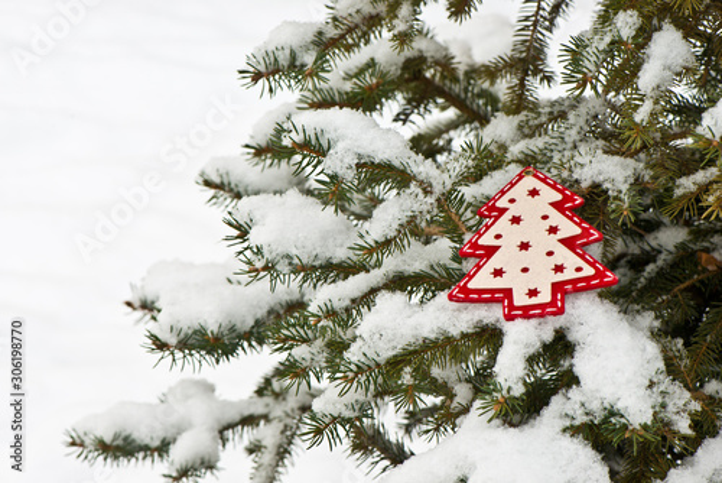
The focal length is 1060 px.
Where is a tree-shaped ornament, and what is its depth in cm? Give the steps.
Location: (530, 250)
Edge pixels: (500, 301), (568, 190)
Apparent size = sqrt((568 - 500)^2 + (301 - 190)^2) = 130 px
Real size: about 7.7 cm
Depth = focal length * real size / apparent size = 1060 * 7.7 / 130 = 62.8 cm
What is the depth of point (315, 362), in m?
0.669
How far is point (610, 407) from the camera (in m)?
0.561
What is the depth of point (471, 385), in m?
0.668
